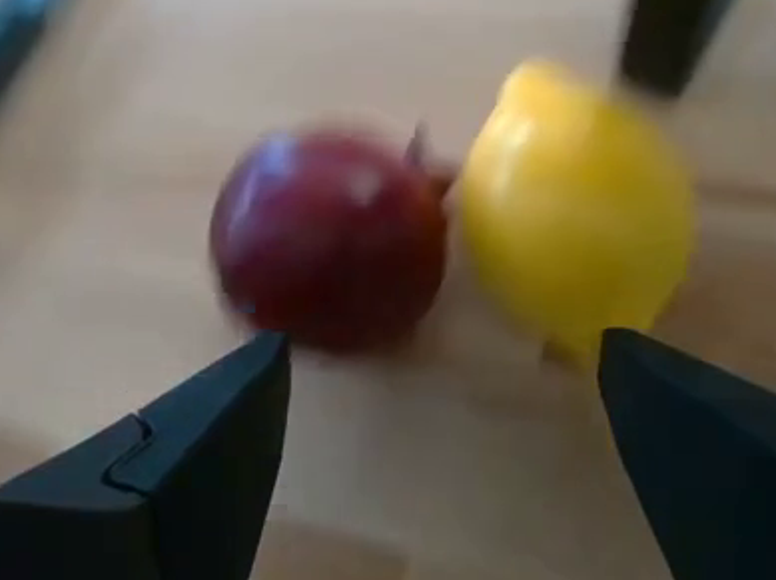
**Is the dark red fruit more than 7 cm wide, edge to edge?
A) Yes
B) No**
B

